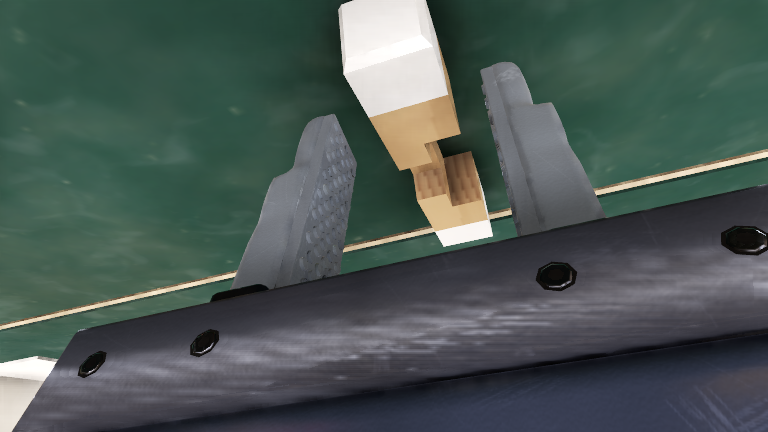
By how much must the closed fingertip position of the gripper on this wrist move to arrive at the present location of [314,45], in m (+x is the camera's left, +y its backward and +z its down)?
(0.032, -0.007, -0.025)

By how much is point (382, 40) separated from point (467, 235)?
133 millimetres

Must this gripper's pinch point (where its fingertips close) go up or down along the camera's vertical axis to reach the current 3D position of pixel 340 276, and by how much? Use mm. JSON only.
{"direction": "down", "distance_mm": 39}

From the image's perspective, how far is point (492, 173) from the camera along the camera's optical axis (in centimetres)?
24.5

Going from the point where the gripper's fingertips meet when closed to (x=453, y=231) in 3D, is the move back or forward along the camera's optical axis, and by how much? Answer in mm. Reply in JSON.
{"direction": "forward", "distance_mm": 87}

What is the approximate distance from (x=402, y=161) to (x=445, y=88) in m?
0.040

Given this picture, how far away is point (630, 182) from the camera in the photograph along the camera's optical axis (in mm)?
277

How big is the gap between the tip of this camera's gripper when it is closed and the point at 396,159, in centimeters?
2.7

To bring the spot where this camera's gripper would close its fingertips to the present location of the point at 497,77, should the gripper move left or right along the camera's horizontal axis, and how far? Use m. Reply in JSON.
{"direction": "right", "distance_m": 0.021}

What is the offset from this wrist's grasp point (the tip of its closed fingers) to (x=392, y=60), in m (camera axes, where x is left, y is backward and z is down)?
(0.007, 0.019, -0.012)

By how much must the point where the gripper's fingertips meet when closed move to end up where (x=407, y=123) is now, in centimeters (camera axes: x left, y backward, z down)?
(0.2, -0.7, 0.0)

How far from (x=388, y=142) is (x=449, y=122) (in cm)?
2.2

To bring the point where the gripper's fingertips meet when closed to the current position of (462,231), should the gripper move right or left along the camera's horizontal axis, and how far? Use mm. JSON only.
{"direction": "right", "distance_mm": 29}

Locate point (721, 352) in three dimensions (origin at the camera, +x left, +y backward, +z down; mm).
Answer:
(-32, -47, 13)

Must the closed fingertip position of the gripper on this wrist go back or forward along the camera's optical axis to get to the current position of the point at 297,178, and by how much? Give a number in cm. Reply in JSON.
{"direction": "back", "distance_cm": 2.7}

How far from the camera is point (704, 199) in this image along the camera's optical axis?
6.2 centimetres

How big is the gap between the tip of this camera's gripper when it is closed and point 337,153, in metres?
0.027

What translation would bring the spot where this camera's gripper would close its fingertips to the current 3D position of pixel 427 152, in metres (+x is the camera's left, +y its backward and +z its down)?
(-0.006, -0.023, 0.007)

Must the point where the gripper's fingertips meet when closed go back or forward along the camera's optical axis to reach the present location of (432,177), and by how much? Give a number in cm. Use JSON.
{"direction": "forward", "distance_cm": 5.7}

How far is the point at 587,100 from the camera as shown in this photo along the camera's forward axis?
0.200 m
